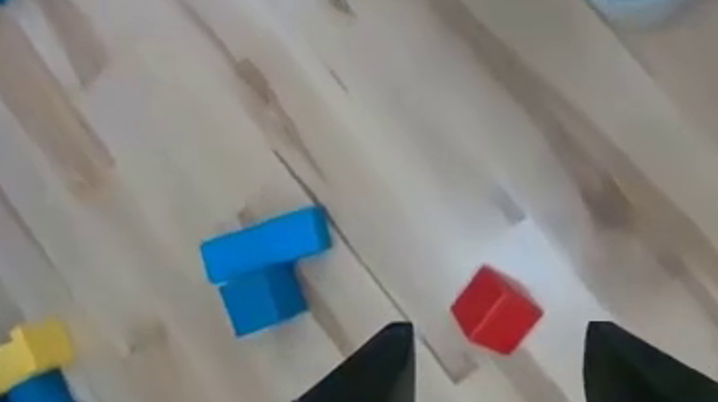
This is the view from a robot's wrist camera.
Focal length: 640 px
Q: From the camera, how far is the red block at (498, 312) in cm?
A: Approximately 32.4 centimetres.
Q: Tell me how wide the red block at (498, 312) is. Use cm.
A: Approximately 3.8 centimetres.
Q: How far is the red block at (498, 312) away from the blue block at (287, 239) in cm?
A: Approximately 12.1 centimetres.
